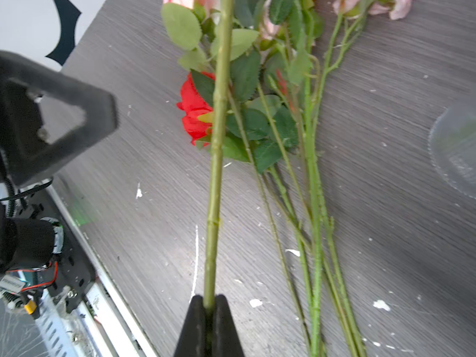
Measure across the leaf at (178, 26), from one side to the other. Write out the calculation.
Real size ≈ 3.6 cm
Edge pixels: (167, 31), (197, 19)
Size in the image = √((197 - 167)² + (31 - 19)²) = 32 px
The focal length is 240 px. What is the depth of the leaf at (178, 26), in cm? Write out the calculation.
Distance from the camera = focal length · real size / size in the image = 240 · 3.6 / 32 = 27.0 cm
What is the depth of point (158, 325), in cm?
27.0
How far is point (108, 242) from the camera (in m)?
0.325
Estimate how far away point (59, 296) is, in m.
0.322
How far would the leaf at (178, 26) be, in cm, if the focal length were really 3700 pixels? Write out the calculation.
Distance from the camera = focal length · real size / size in the image = 3700 · 3.6 / 32 = 416.2 cm
